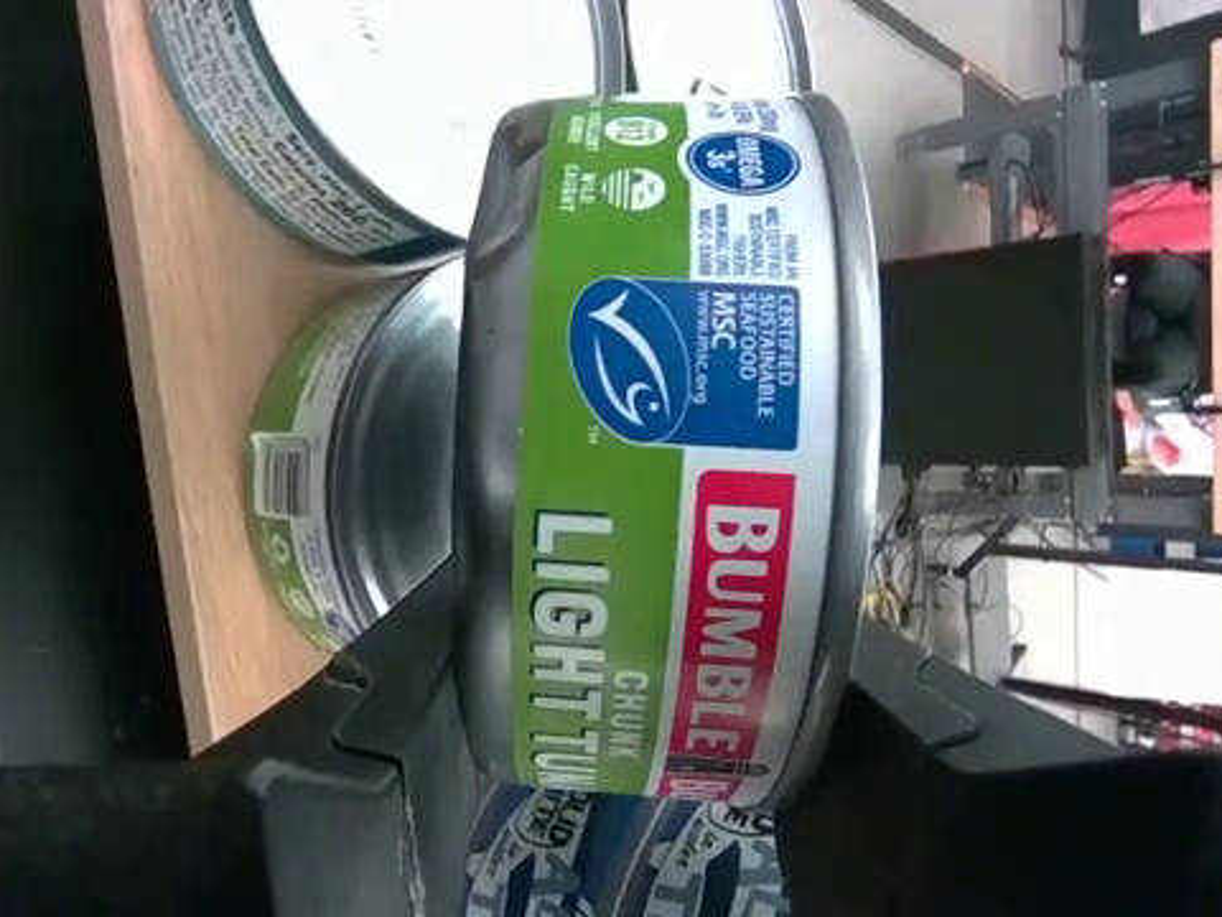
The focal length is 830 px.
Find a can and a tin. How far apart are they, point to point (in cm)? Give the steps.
Can: pixel (668, 368), depth ≈ 6.6 cm
Tin: pixel (347, 472), depth ≈ 12.8 cm
Offset across the image ≈ 4.1 cm
Depth offset = 12.8 - 6.6 = 6.2 cm
Straight-line distance = √(offset across the image² + depth offset²) = √(4.1² + 6.2²) = 7.4 cm
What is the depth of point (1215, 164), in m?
2.046
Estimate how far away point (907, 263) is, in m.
2.308
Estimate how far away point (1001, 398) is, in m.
2.167
